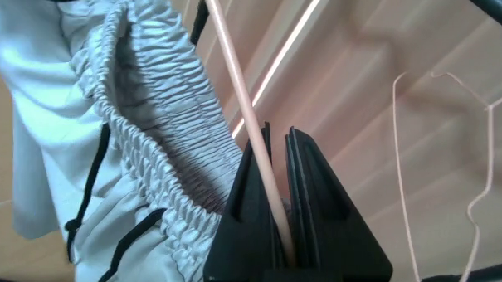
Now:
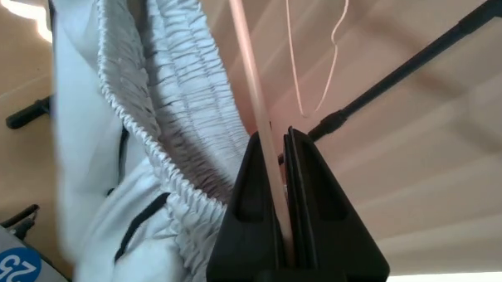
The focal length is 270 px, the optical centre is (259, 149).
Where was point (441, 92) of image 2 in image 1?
out of view
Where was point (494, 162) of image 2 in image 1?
out of view
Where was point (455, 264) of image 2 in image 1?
out of view
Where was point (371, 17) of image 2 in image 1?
[483, 164]
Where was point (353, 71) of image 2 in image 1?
[454, 215]
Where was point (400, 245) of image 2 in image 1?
out of view
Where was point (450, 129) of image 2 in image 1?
out of view
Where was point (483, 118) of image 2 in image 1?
out of view
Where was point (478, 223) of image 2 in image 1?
out of view
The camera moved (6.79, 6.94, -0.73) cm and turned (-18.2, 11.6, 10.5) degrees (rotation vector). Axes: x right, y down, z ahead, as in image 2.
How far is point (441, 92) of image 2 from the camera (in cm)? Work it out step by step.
Match in image 1: out of view, so can't triangulate
Estimated depth ≈ 63.4 cm
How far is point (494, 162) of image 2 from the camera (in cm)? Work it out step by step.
Match in image 1: out of view, so can't triangulate
Estimated depth ≈ 71.7 cm
